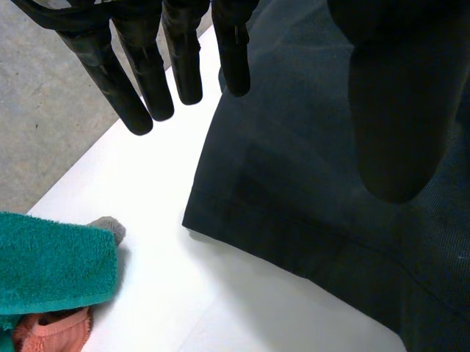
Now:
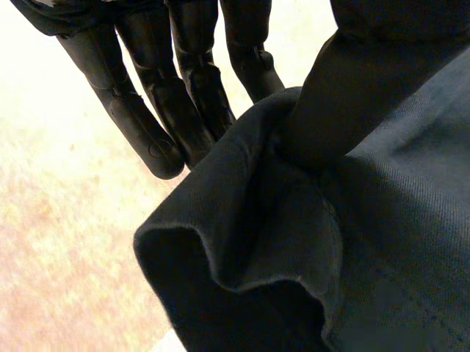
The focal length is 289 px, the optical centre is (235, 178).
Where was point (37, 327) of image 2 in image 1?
out of view
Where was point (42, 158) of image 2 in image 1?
out of view
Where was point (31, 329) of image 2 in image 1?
out of view
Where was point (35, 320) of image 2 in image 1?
out of view
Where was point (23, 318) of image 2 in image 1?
out of view
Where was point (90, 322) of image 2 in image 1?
out of view
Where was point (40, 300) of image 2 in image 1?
out of view
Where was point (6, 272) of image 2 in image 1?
out of view
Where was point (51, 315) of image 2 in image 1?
out of view
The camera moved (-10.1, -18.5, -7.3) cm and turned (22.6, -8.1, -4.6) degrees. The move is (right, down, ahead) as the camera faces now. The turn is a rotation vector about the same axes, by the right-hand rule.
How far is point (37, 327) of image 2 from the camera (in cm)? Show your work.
Match in image 1: out of view, so can't triangulate
Estimated depth ≈ 58.7 cm
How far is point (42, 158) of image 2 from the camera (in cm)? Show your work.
Match in image 1: out of view, so can't triangulate
Estimated depth ≈ 58.9 cm
